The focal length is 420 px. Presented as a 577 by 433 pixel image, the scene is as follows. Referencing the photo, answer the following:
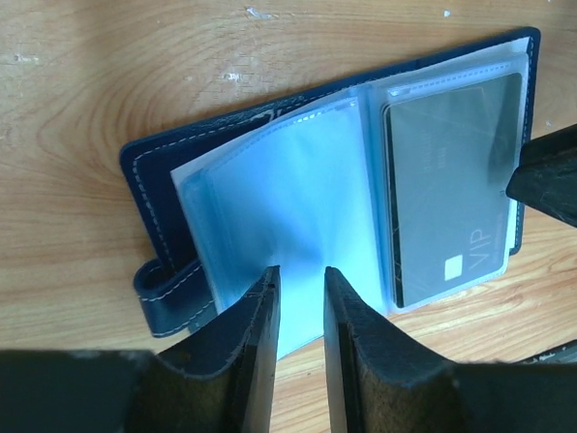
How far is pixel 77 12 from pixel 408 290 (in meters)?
0.144

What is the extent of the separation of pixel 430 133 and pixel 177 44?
8.4cm

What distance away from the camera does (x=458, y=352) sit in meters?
0.236

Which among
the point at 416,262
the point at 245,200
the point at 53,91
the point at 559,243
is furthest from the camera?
the point at 559,243

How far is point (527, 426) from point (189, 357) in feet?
0.182

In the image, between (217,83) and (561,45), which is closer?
(217,83)

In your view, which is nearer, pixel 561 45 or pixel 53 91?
pixel 53 91

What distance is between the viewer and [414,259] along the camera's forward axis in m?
0.162

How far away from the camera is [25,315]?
130 mm

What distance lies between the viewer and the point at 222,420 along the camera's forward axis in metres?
0.052

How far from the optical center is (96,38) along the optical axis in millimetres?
108

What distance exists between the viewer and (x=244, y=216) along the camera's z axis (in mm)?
134

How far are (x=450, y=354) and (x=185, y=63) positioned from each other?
20.7 cm

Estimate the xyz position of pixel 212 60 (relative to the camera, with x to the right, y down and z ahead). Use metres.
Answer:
(-0.022, -0.044, 0.121)

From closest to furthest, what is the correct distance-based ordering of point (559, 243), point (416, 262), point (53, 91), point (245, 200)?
point (53, 91) < point (245, 200) < point (416, 262) < point (559, 243)

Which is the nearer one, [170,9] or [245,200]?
[170,9]

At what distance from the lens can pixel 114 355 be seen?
3.4 centimetres

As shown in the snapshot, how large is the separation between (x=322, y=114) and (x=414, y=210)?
0.050 metres

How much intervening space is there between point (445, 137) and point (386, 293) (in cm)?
6.8

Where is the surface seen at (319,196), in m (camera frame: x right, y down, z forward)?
(0.011, -0.007, 0.142)

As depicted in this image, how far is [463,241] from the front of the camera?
0.167 m

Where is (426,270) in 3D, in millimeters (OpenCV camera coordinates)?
(56, 22, 167)

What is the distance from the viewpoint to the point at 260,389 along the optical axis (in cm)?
7.7
